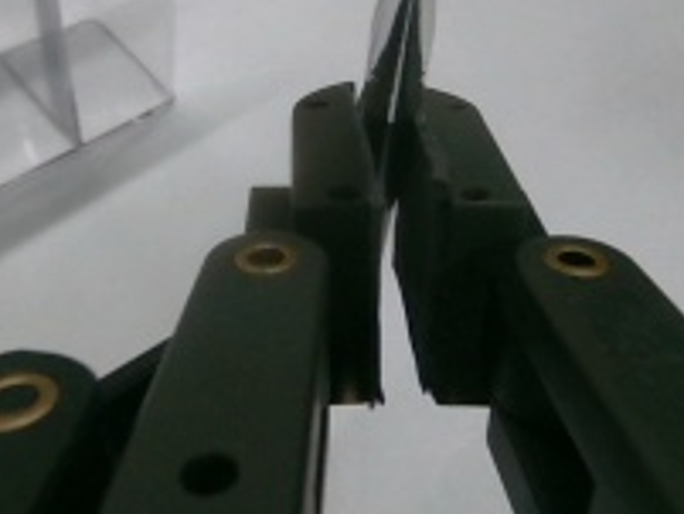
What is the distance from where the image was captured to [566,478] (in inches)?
2.97

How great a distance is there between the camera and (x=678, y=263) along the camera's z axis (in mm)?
275

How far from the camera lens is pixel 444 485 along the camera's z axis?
8.53 inches

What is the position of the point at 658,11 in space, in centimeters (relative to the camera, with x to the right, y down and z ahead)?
(15.7, -12.2, 36.0)

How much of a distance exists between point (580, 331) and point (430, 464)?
0.160 meters

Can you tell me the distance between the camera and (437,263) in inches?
3.46

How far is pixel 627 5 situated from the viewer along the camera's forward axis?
358mm

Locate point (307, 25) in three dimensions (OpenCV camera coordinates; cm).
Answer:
(-1.5, -10.0, 31.3)

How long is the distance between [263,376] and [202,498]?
0.54 inches

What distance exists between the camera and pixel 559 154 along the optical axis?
0.296 metres

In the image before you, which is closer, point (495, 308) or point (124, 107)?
point (495, 308)

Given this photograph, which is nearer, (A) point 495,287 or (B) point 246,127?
(A) point 495,287

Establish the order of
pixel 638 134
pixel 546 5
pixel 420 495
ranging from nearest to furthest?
pixel 420 495 < pixel 638 134 < pixel 546 5

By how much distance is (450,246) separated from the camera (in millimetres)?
87

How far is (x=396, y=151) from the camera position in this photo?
107 millimetres

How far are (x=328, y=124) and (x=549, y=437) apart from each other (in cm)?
5.2

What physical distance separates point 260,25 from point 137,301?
5.46 inches

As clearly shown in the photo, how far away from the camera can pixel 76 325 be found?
0.224 metres

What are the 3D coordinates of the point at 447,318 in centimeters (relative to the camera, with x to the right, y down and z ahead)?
(1.3, 0.7, 9.0)

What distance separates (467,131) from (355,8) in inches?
9.54

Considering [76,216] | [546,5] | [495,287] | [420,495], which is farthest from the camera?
[546,5]

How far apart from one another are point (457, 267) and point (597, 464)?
0.101 feet

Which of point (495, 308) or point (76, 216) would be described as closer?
point (495, 308)
